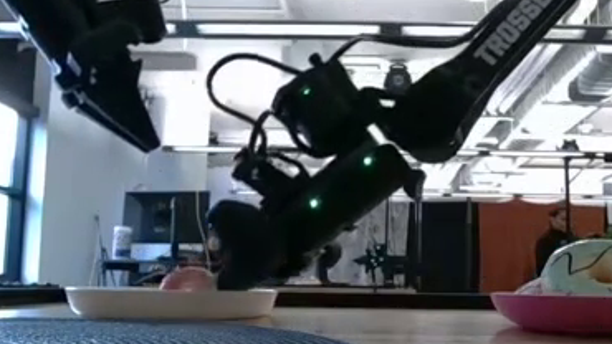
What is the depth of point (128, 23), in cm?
42.6
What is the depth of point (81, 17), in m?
0.469
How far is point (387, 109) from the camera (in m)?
0.434
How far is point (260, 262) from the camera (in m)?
0.405
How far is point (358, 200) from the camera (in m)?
0.459
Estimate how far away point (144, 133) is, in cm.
50.0
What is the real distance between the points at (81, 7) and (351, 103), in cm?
25.0
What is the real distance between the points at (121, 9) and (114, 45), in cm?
8.9
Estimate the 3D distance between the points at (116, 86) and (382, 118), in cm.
24.2
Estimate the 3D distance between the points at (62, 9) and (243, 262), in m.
0.275
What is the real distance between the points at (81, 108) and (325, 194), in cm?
25.5
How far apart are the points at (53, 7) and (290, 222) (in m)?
0.269
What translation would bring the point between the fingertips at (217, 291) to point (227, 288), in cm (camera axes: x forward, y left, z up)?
-1.5, -1.3, 0.5
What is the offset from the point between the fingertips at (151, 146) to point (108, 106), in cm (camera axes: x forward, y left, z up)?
-5.1, 1.8, 2.7
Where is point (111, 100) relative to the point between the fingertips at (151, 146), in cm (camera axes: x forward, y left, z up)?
-4.8, 1.6, 3.4
